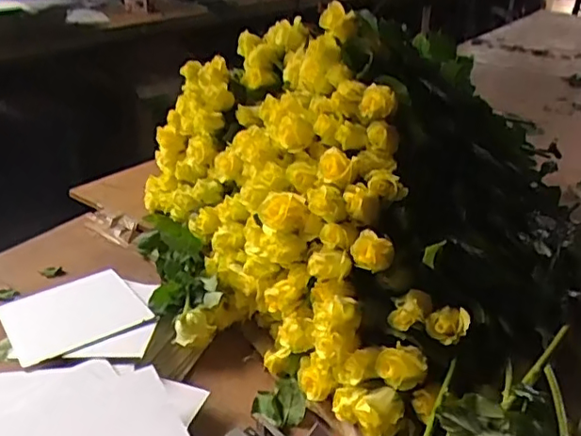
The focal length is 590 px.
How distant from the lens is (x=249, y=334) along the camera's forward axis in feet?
2.54

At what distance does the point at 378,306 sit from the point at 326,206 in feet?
0.41

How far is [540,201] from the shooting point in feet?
2.85

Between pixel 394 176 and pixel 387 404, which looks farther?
pixel 394 176

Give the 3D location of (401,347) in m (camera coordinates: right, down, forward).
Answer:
(0.113, 0.132, 0.597)

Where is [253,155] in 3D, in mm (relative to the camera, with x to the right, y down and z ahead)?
(-48, -80, 762)

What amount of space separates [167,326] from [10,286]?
12.01 inches

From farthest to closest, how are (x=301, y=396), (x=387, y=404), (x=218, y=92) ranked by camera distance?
(x=218, y=92), (x=301, y=396), (x=387, y=404)

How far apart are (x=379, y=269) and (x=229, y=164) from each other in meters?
0.32

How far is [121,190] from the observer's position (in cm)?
115.4

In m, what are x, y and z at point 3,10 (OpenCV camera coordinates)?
(-1.049, -0.757, 2.153)

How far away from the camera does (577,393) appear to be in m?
0.72

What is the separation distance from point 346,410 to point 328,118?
35.3 cm

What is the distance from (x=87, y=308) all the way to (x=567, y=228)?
27.93 inches

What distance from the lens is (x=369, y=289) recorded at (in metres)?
0.65

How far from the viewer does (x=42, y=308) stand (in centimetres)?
75.7

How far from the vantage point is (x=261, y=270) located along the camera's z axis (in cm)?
71.4

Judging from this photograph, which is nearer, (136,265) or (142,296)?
(142,296)

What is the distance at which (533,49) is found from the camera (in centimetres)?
230.5

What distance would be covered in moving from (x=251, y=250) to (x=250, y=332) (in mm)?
113

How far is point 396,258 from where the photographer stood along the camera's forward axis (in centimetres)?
65.6

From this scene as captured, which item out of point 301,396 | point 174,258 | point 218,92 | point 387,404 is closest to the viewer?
point 387,404

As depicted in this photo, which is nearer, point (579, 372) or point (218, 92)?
point (579, 372)
